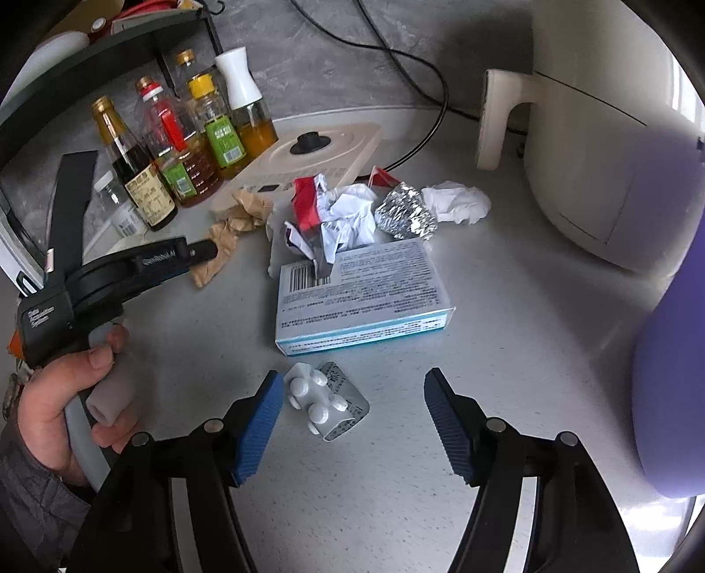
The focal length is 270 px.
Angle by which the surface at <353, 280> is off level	1°
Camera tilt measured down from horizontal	50°
